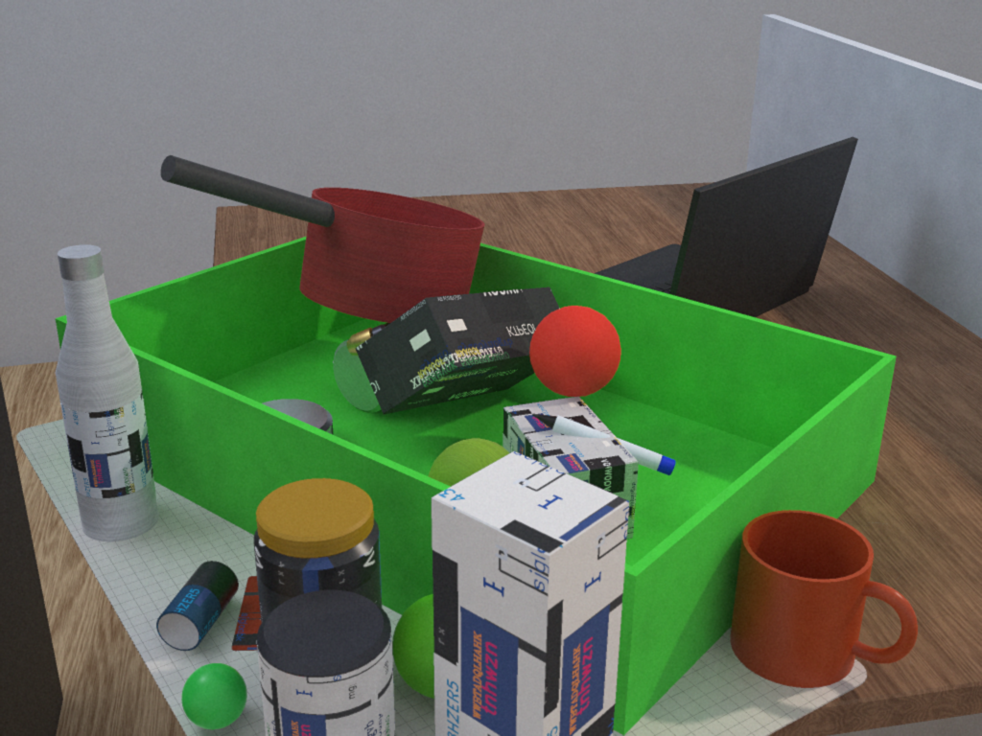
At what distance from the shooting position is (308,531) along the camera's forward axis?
2.176 feet

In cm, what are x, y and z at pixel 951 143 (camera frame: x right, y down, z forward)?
(53.0, -25.9, 130.3)

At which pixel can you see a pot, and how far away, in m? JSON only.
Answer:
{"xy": [358, 243], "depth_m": 1.030}

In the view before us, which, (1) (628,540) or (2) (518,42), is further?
(2) (518,42)

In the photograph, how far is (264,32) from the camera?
3107 millimetres

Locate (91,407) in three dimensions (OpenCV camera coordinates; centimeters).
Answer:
(-29.7, 3.0, 84.2)

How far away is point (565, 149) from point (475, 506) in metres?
3.016

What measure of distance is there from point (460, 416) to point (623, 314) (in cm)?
18.5

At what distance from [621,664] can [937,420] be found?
0.556 m

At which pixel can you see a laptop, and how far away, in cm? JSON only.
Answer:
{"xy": [751, 235], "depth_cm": 121.9}

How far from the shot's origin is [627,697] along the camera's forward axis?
2.272 feet

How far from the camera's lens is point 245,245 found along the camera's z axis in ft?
5.061

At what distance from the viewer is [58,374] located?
84.3 cm

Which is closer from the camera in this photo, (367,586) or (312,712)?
(312,712)

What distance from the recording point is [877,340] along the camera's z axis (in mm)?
1268

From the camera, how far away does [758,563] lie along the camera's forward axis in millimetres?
730

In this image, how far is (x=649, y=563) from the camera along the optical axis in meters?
0.666

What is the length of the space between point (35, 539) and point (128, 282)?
101.7 cm
